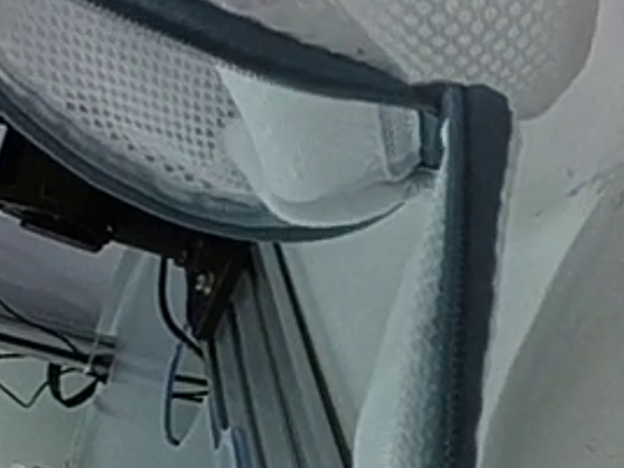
Work out how far the point at (601, 210) is from the camera's viewpoint.
~21.7 centimetres.
Need depth of the point at (511, 245) from the camera.
~25.3 centimetres.
Let me know the depth of the point at (182, 427).
~50.3 centimetres.
I'm trying to figure out if the point at (592, 378) or the point at (145, 331) is closer to the camera. Which?
The point at (592, 378).
Depth estimate for the point at (296, 299), please.
~40.9 centimetres.
Less than 20 centimetres from the camera: is that where the point at (243, 15) is? Answer yes or no.
Yes.
Determine the distance from the point at (182, 427) to the point at (243, 15).
~42.8 centimetres.
